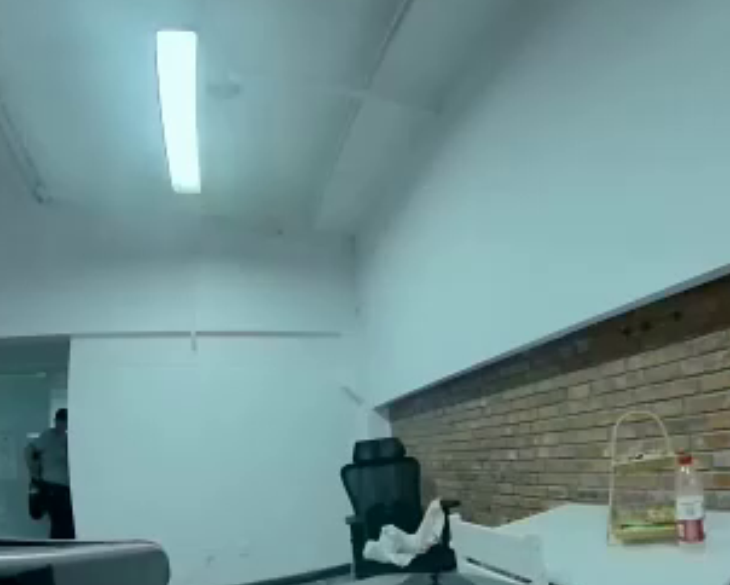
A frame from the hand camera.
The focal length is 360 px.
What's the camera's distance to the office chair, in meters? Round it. 1.9 meters
